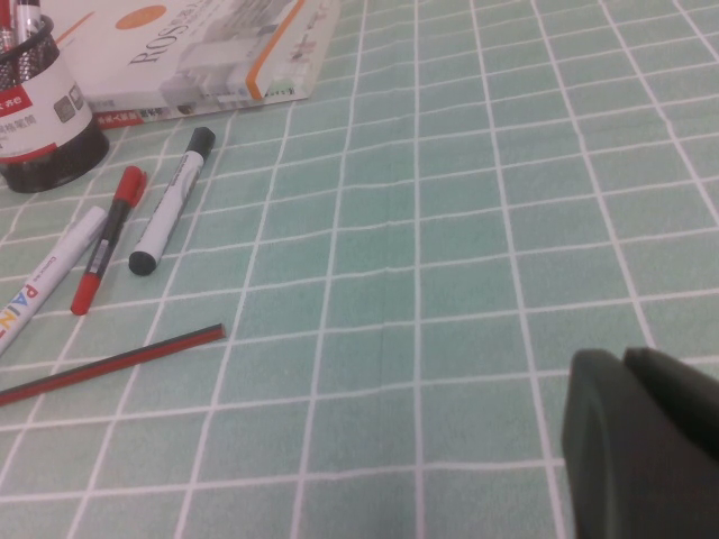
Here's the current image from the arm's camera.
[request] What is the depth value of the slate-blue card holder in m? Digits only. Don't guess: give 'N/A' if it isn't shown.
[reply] N/A
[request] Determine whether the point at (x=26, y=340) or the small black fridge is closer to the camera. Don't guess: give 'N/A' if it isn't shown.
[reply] N/A
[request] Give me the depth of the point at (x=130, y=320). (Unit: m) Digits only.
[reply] 0.364
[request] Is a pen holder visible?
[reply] Yes
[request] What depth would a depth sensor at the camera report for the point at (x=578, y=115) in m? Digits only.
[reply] 0.417
